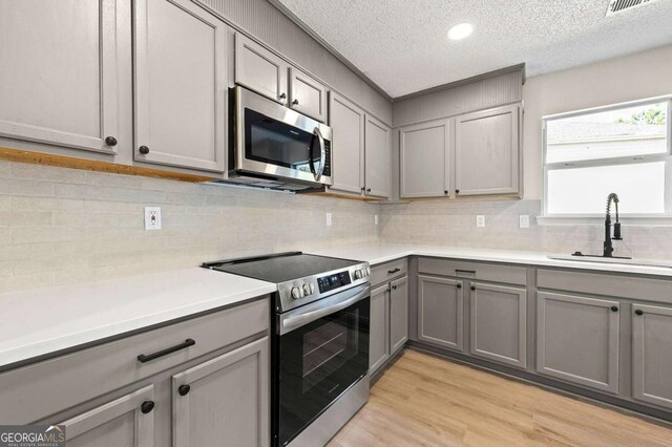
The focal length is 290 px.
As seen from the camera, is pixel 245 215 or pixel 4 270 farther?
pixel 245 215

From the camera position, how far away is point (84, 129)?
1044mm

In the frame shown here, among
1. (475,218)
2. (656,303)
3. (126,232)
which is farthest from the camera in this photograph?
(475,218)

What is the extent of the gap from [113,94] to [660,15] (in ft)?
10.3

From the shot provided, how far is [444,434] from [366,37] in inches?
104

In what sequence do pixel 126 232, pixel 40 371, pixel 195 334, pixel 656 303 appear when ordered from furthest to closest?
pixel 656 303 > pixel 126 232 > pixel 195 334 > pixel 40 371

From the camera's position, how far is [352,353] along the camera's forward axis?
1806mm

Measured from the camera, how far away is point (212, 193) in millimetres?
1795

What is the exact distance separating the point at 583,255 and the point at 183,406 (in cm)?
290

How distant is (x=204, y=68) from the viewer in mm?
1396

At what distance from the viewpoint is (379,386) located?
215 cm

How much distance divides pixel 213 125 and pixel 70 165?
0.60 m

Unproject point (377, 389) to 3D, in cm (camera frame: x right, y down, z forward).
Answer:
(30, 121, 211)

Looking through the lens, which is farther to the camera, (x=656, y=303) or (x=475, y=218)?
(x=475, y=218)

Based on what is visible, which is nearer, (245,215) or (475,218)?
(245,215)

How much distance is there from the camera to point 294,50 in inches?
75.4

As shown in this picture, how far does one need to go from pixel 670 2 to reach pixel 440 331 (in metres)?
2.66

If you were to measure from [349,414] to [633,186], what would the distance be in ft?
9.28

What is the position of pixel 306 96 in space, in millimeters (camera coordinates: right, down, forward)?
(-206, -879, 1996)

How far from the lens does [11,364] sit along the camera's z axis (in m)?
0.67

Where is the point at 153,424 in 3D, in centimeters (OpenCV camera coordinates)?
(-59, 65, 93)

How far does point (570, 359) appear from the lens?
2.03 metres

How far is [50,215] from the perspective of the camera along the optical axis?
120 cm
